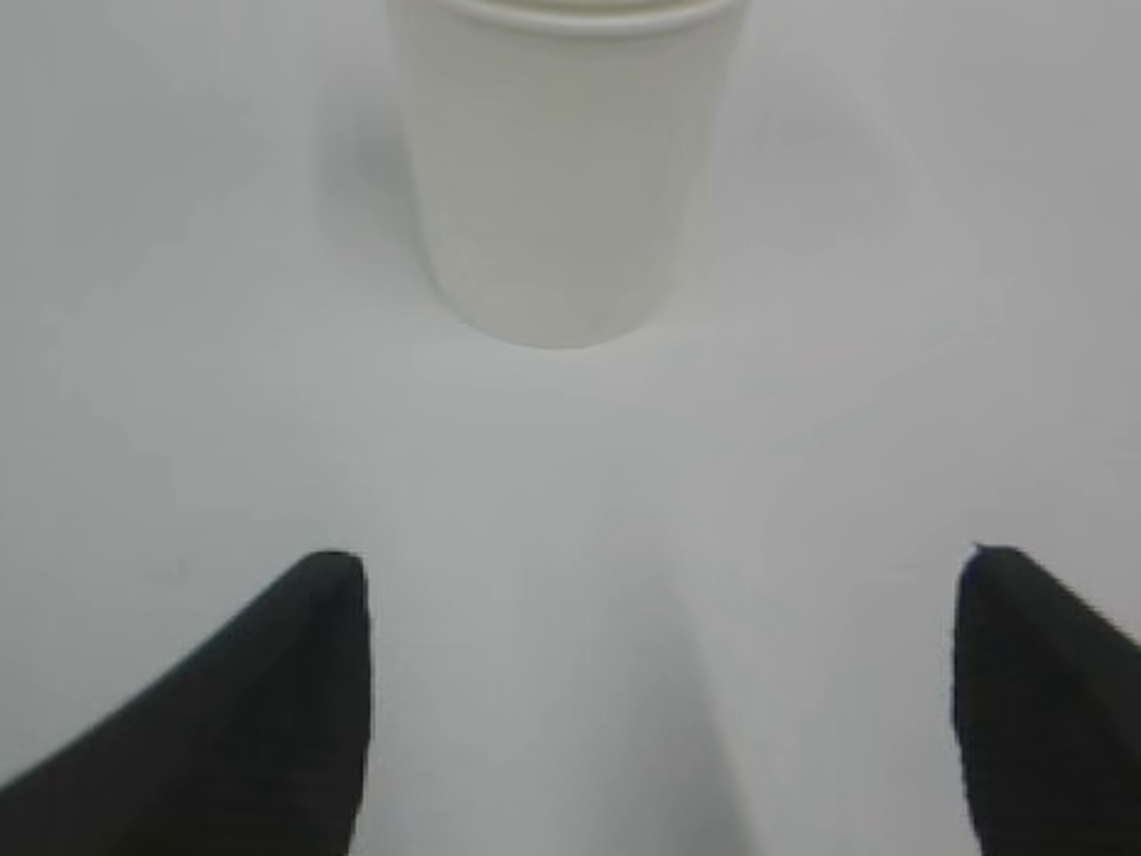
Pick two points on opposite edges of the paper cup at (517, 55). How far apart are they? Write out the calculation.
True span ≈ 6.1 cm
Endpoints: (387, 15), (713, 117)
Apparent span = sqrt((713 - 387)^2 + (117 - 15)^2) = 342 px
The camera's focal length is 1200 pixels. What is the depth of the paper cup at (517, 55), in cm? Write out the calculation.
Depth = focal length * true span / apparent span = 1200 * 6.1 / 342 = 21.4 cm
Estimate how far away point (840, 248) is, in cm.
27.9
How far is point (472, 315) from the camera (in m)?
0.25
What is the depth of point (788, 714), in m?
0.19
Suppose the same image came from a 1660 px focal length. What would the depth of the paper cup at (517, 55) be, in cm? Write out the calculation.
Depth = focal length * true span / apparent span = 1660 * 6.1 / 342 = 29.6 cm
